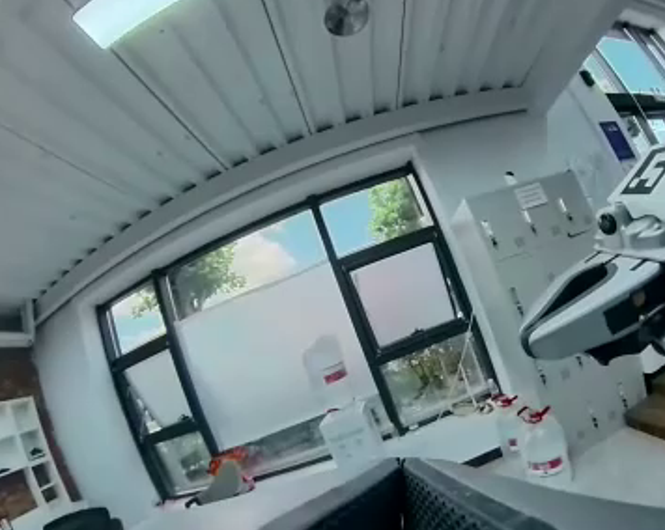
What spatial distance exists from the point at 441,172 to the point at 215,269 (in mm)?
2580

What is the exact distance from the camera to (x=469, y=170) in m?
2.610

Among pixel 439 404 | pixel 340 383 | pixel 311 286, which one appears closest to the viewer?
pixel 340 383

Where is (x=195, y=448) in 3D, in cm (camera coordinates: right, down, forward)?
(-167.4, 198.5, 277.1)

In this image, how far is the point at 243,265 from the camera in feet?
10.256

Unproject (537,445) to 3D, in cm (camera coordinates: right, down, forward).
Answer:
(125.4, 111.4, 123.0)

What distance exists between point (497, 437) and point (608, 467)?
91.2 centimetres

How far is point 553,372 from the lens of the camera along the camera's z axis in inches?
59.80

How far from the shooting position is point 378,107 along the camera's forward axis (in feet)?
8.654

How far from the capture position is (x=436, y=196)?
264.2cm

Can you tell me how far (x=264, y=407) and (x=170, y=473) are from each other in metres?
1.647

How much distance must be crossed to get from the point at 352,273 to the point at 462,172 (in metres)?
1.505

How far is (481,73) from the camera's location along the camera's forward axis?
234.7 centimetres

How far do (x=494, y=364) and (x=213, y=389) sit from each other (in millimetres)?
2944

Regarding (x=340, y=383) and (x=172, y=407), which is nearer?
(x=340, y=383)

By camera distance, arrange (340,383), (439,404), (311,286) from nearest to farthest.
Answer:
1. (340,383)
2. (439,404)
3. (311,286)

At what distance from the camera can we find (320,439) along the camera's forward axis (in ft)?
8.264

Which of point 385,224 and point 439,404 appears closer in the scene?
point 439,404

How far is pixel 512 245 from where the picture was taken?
183.4cm

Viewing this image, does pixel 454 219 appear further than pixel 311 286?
No

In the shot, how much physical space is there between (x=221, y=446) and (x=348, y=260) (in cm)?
244.6

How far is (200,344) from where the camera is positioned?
3008 mm

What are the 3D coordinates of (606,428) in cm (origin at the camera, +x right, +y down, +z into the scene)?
(211.7, 122.6, 131.0)
